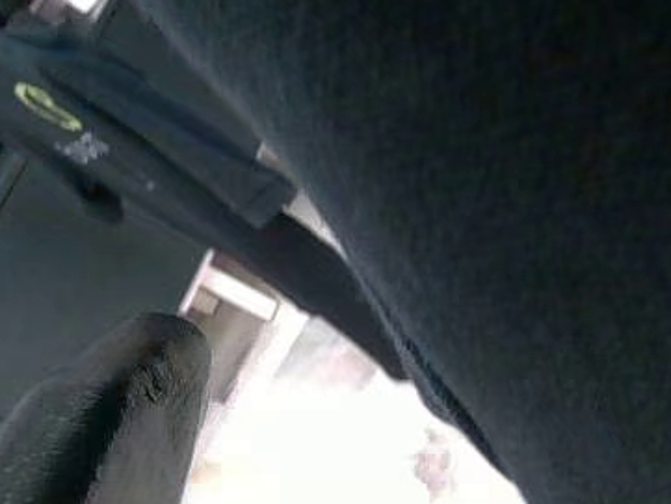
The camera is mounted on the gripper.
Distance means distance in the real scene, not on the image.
If I drew a straight line from the spot at pixel (17, 477) to the spot at pixel (272, 207), how long would it be? 68.7 cm
How far into the scene is the spot at pixel (272, 207), counting from the camera? 74.7 cm
Tell me the distance from the camera to the spot at pixel (93, 436). 6.8 cm
Depth of the spot at pixel (209, 227) from the viewer? 78.7 cm
I want to know how far the spot at pixel (209, 227) is from the spot at pixel (97, 79). 17.9 cm
what depth is the spot at pixel (58, 93) at 68.8 cm
